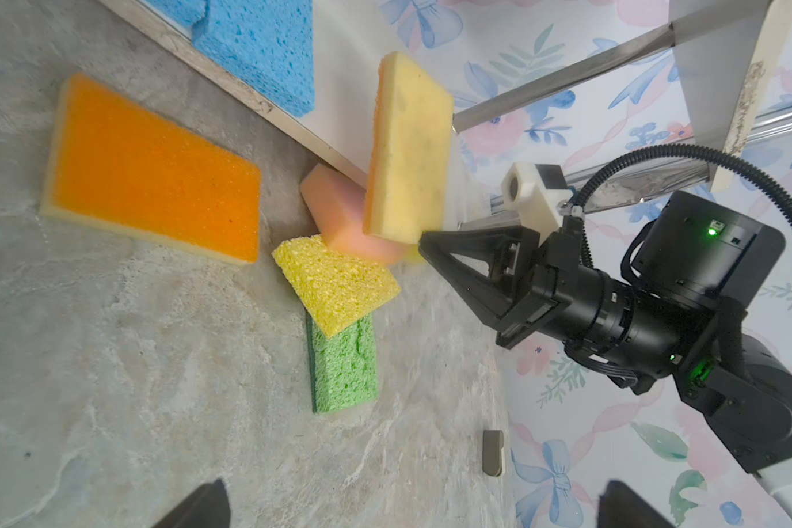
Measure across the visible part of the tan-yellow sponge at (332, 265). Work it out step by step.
Actual size ≈ 7.6 cm
Opposite edges: (313, 236), (364, 315)
Size in pixels = sqrt((364 - 313)^2 + (315 - 236)^2) = 94 px
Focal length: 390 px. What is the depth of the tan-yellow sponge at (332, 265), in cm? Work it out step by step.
Depth = focal length * actual size / size in pixels = 390 * 7.6 / 94 = 31.5 cm
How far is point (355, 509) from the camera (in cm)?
35.0
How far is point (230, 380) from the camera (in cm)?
26.6
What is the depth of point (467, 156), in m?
0.810
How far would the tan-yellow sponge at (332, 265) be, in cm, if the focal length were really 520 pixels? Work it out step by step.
Depth = focal length * actual size / size in pixels = 520 * 7.6 / 94 = 42.0 cm
